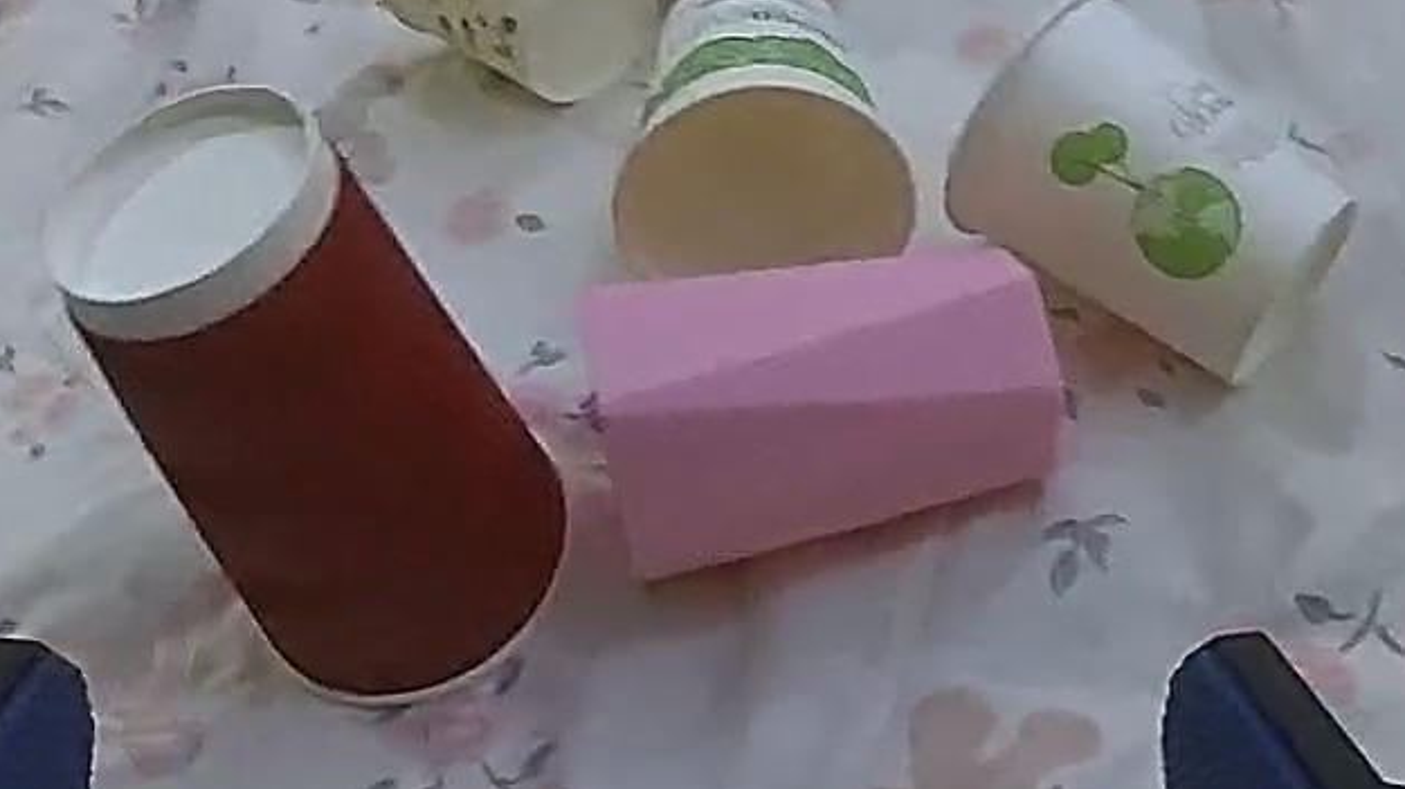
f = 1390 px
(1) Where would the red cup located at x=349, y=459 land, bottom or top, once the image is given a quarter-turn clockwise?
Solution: Top.
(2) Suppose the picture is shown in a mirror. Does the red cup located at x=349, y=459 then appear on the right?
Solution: Yes.
